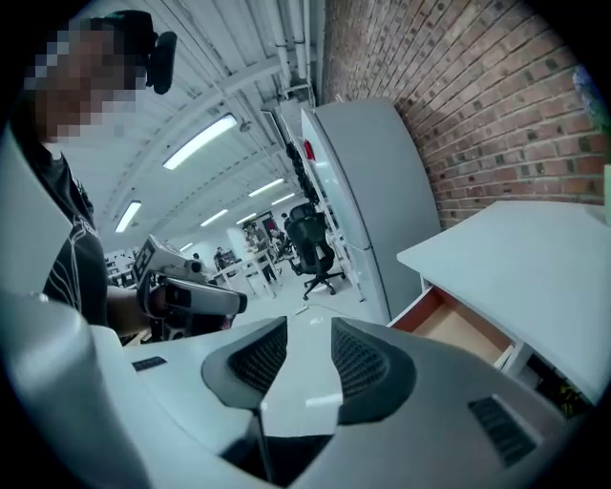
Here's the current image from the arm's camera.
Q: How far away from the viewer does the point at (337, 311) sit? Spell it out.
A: Five feet.
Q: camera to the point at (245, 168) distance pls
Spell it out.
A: Ten feet.
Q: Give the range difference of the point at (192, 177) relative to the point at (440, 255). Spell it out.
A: Seven feet.
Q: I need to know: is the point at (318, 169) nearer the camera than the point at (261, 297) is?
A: Yes.
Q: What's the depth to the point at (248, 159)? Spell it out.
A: Ten feet.
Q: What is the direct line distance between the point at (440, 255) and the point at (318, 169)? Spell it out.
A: Three feet.
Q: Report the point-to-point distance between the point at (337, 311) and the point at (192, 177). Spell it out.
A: Twelve feet.
